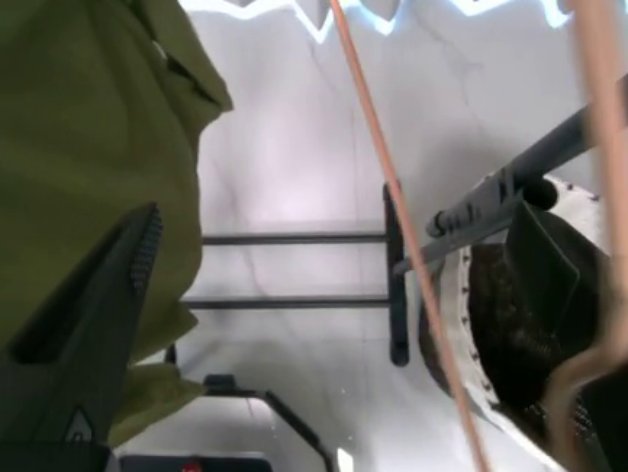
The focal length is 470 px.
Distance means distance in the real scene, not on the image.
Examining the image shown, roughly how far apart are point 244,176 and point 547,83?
2.487ft

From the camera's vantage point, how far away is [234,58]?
1.145 m

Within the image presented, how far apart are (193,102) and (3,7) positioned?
0.945 feet

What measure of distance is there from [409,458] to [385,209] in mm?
545

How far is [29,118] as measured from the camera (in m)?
0.301

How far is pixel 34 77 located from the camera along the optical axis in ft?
0.997

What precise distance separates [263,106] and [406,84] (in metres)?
0.348

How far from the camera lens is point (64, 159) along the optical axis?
0.332 m

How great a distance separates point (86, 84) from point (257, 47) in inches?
34.37

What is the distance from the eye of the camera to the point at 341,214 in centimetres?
108.6

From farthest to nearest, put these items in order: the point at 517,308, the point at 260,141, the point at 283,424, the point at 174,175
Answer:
the point at 260,141 > the point at 517,308 > the point at 283,424 > the point at 174,175

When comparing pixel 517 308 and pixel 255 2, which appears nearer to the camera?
pixel 517 308

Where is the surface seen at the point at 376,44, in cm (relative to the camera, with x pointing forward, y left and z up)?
(113.1, -15.2, 46.6)

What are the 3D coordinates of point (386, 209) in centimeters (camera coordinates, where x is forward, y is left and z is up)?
(106.8, -16.5, 6.0)

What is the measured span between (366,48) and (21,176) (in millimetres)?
994

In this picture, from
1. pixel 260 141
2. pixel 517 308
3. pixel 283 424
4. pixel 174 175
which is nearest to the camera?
pixel 174 175

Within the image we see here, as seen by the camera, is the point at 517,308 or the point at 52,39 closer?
the point at 52,39

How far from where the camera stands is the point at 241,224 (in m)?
1.091

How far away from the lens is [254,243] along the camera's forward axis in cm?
107.7

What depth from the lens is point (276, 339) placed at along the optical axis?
1052 mm

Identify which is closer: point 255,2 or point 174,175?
point 174,175

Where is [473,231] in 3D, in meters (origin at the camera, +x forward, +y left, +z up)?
(0.454, -0.154, 0.004)

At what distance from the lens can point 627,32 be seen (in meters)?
1.142
